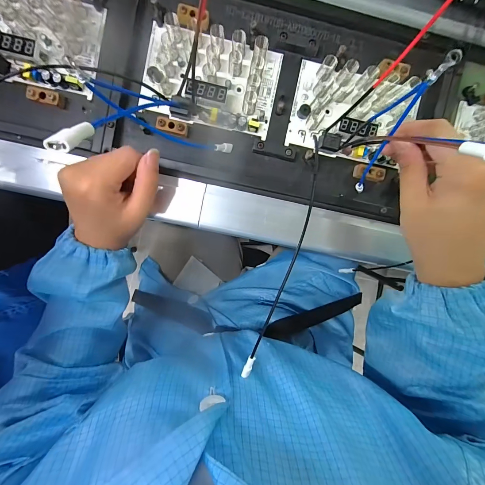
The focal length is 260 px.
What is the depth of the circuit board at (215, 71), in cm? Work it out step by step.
Edge pixels: (147, 54), (278, 83)
Physical span ~ 13.5 cm
Span in pixels = sqrt((278 - 147)**2 + (83 - 54)**2) = 134 px
Depth = focal length * physical span / span in pixels = 260 * 13.5 / 134 = 26.2 cm
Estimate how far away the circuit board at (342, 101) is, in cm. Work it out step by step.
Edge pixels: (294, 99), (411, 99)
Physical span ~ 12.2 cm
Span in pixels = 411 - 294 = 117 px
Depth = focal length * physical span / span in pixels = 260 * 12.2 / 117 = 27.1 cm
